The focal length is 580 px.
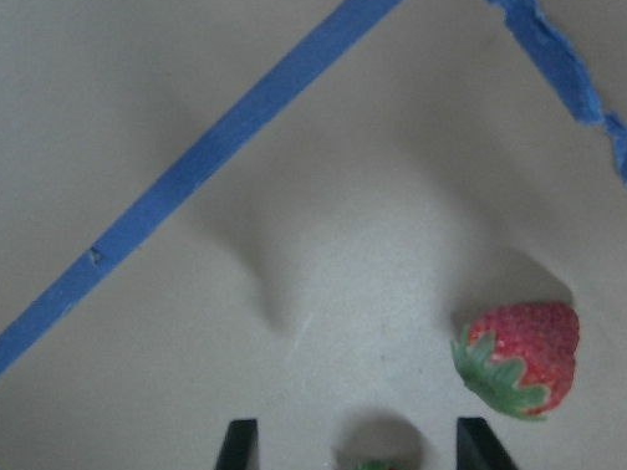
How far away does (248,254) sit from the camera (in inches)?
6.87

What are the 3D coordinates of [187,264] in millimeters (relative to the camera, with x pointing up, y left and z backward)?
(-9, 39, -178)

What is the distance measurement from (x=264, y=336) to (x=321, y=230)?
0.04 meters

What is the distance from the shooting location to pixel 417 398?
0.18 metres

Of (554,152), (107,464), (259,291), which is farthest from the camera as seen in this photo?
(107,464)

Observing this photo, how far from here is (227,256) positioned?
17.5 cm

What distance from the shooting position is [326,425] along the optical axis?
19.1 centimetres

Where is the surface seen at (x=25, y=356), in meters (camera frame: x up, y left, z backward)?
(-0.041, 0.097, -0.194)

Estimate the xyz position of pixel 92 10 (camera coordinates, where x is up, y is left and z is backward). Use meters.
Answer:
(0.061, 0.060, -0.157)

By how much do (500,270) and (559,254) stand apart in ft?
0.06

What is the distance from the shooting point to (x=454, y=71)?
0.15 meters

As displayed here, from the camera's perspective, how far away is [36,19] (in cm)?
15.9

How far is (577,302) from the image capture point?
170 millimetres

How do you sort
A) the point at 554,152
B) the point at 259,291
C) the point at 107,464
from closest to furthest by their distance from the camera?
the point at 554,152 → the point at 259,291 → the point at 107,464

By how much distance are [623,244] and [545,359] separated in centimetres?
4.4

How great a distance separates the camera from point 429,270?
0.17 m

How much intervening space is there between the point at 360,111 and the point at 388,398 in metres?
0.09

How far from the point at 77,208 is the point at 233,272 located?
2.01 inches

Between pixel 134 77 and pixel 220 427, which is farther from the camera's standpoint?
pixel 220 427

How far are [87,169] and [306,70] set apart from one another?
7.1cm

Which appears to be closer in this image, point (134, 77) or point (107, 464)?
point (134, 77)

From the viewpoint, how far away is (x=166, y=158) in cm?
16.8

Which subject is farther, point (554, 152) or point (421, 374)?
point (421, 374)
